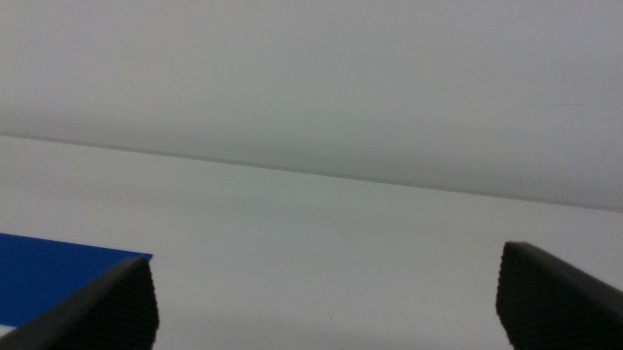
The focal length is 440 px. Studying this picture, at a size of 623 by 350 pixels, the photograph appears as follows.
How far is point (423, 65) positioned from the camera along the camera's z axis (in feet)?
1.972

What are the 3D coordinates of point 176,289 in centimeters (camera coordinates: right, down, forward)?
(-11.3, 9.9, 38.9)

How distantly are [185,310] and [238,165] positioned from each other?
28.0cm

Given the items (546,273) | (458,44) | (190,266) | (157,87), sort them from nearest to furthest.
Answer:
(546,273)
(190,266)
(458,44)
(157,87)

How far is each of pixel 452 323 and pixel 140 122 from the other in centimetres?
50.5

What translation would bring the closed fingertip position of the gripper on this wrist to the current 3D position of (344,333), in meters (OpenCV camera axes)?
(0.025, 0.098, 0.246)

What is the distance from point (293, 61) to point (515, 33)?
0.963ft

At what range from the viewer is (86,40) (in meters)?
0.608

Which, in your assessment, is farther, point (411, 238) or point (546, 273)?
point (411, 238)

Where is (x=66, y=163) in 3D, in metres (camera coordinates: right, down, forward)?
(-0.304, -0.017, 0.563)

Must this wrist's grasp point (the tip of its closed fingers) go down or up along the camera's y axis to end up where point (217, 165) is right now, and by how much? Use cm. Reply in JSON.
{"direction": "up", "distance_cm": 4.8}

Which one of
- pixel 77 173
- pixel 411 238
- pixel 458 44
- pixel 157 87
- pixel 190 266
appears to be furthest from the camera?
pixel 157 87

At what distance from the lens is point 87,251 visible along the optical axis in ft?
1.385

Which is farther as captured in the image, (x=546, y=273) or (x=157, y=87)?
(x=157, y=87)

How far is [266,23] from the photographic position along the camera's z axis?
1.925 feet

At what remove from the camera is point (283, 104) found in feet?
2.081

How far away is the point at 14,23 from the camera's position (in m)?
0.601

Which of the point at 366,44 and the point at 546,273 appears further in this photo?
the point at 366,44

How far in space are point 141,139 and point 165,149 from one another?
1.50 inches

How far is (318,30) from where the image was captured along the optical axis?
58.7cm

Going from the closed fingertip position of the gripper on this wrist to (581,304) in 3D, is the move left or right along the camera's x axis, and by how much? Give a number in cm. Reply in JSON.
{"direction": "right", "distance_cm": 4.8}

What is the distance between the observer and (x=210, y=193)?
54.1 centimetres

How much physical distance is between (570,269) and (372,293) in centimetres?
32.0

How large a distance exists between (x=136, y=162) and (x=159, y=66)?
141mm

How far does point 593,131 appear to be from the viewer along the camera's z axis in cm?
63.1

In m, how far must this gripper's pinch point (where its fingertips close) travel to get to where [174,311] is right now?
0.283

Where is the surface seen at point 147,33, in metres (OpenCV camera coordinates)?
(-0.214, -0.195, 0.600)
